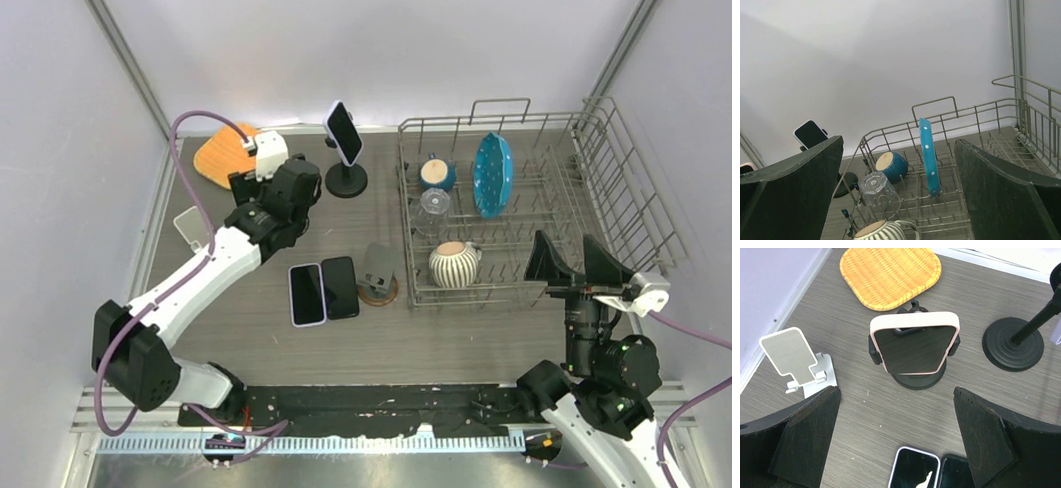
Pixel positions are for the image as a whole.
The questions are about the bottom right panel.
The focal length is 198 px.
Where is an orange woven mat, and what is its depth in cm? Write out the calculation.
Pixel: (890, 273)
Opposite edges: (844, 279), (938, 279)
Apparent size = 938 − 844 = 94 px
True size ≈ 20.6 cm
Depth = focal length × true size ÷ apparent size = 198 × 20.6 ÷ 94 = 43.4 cm
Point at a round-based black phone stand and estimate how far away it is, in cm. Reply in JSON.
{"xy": [918, 379], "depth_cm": 36.4}
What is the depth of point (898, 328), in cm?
15.9
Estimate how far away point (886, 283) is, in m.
0.440
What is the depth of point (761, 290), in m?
0.432
